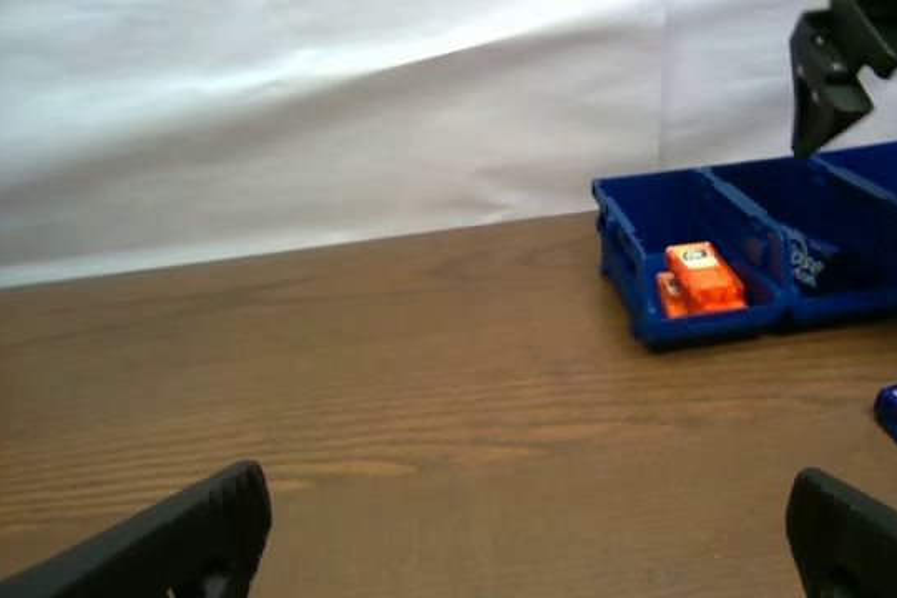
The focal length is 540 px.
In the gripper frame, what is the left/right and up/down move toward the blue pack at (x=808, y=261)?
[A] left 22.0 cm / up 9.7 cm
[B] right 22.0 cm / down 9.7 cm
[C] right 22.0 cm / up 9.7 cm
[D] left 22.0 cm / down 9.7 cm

[B]

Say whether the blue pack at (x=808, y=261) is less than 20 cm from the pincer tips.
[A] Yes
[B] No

[B]

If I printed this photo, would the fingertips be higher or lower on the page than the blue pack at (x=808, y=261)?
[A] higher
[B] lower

[B]

